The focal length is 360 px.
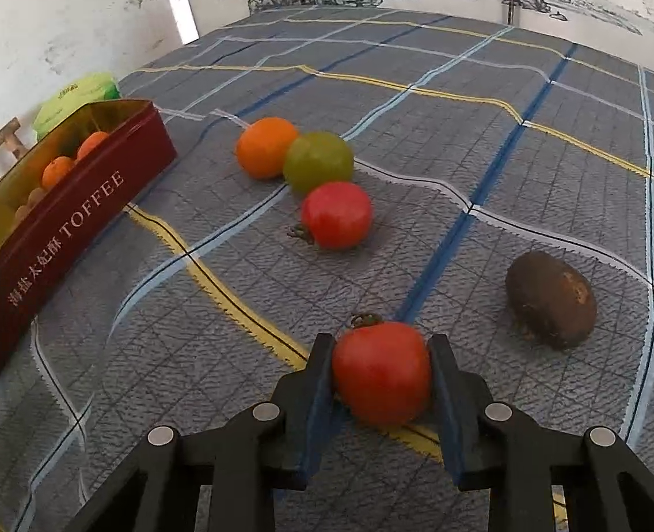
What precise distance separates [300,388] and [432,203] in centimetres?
12.0

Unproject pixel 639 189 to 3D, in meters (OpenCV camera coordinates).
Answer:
(0.193, -0.047, 0.153)

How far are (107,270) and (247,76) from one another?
0.269m

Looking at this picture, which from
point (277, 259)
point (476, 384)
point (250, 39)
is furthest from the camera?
point (250, 39)

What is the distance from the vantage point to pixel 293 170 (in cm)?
17.5

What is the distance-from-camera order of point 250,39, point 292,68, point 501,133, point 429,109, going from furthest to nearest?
1. point 250,39
2. point 292,68
3. point 429,109
4. point 501,133

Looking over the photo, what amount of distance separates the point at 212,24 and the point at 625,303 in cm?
121.9

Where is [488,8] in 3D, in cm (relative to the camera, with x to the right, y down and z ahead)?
(28.5, -48.8, 48.2)

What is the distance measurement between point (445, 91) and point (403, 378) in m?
0.247

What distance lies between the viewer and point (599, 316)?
11.5cm

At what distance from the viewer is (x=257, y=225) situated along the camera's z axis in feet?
0.607

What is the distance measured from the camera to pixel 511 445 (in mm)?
61

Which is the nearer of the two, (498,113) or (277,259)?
(277,259)

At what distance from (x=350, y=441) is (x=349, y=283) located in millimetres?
66

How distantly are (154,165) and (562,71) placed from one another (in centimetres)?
40.2

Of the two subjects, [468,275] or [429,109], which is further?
[429,109]

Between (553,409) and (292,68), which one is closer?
(553,409)

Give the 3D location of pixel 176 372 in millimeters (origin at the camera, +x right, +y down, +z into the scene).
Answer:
(-66, 45, 138)

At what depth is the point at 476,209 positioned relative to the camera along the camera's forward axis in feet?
0.542

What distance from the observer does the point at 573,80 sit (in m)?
0.255

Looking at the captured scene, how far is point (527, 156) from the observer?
0.186 m

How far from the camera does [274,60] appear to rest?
0.370 m

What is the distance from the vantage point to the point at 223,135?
257 millimetres
